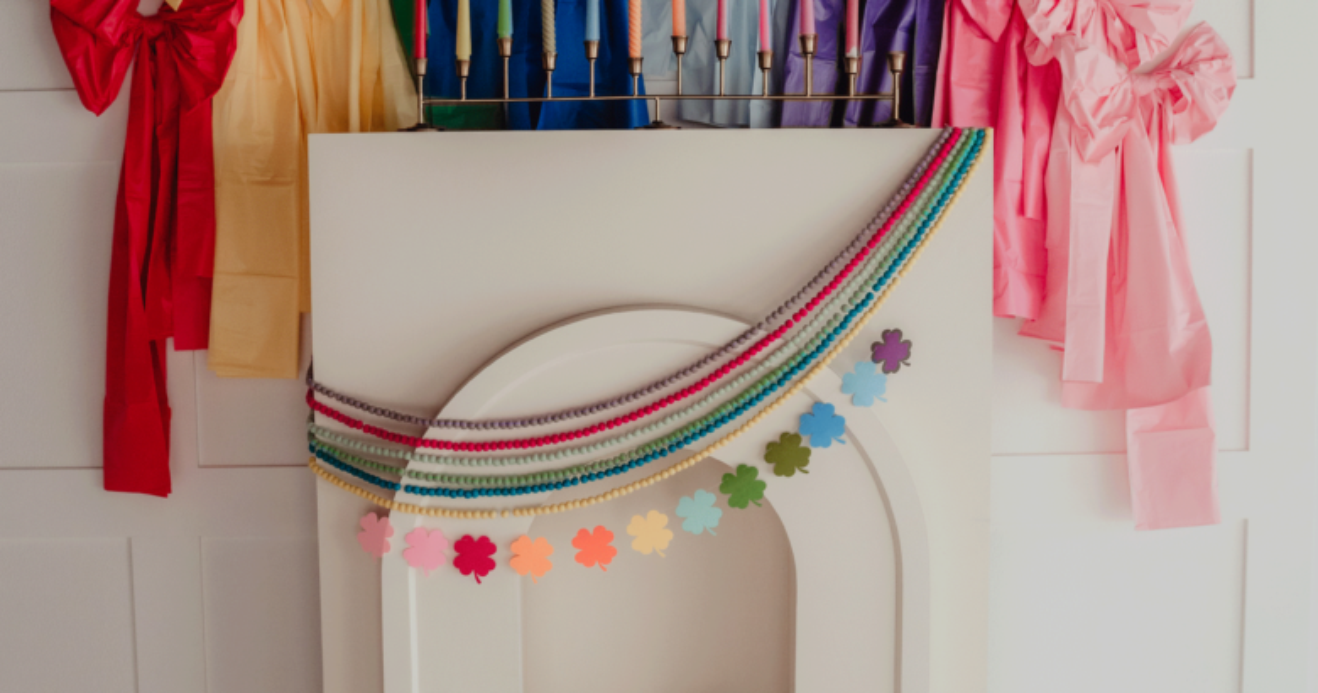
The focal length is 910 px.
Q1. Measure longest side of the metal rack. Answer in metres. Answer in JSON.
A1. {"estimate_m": 0.72}

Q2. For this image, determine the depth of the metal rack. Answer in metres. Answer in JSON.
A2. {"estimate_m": 1.34}

